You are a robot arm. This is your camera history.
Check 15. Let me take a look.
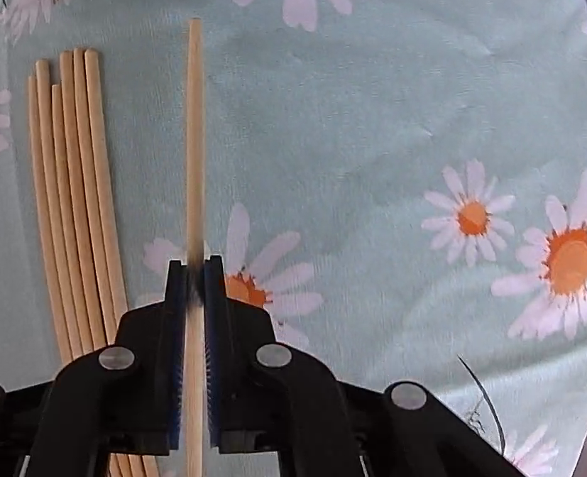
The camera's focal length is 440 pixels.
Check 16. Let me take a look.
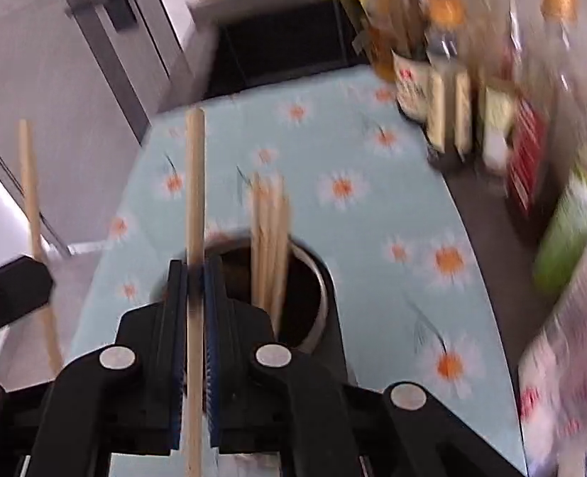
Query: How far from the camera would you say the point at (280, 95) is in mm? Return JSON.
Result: {"value_mm": 670}
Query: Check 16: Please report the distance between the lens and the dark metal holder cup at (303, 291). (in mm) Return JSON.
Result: {"value_mm": 261}
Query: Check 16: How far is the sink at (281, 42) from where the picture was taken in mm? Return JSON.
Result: {"value_mm": 1011}
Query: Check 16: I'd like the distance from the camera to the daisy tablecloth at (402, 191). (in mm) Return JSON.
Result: {"value_mm": 482}
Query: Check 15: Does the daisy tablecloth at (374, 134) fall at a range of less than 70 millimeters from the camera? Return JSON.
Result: {"value": false}
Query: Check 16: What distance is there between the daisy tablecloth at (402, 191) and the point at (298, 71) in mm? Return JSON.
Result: {"value_mm": 697}
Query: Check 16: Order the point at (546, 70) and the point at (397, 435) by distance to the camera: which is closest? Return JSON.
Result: {"value": "point at (397, 435)"}
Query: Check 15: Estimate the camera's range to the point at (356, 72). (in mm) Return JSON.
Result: {"value_mm": 140}
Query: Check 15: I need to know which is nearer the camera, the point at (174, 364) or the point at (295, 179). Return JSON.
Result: {"value": "point at (174, 364)"}
